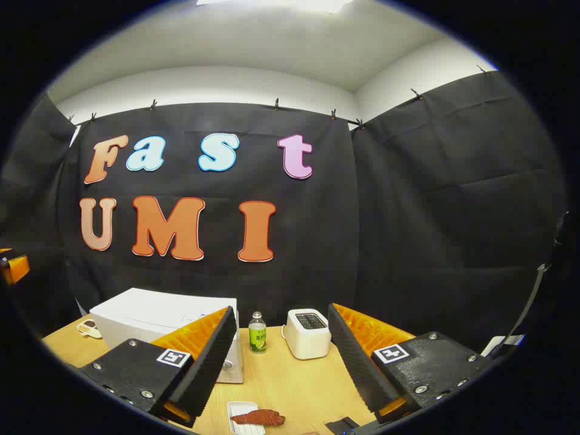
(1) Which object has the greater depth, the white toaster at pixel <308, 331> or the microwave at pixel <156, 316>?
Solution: the white toaster
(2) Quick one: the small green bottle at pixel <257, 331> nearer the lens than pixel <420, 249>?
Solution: yes
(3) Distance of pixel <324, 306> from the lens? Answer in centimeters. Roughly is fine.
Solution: Roughly 94 cm.
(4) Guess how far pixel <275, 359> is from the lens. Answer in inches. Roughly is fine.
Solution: That's 20 in.
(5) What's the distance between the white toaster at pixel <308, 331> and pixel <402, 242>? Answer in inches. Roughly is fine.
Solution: About 24 in apart.
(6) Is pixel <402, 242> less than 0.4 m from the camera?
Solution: no
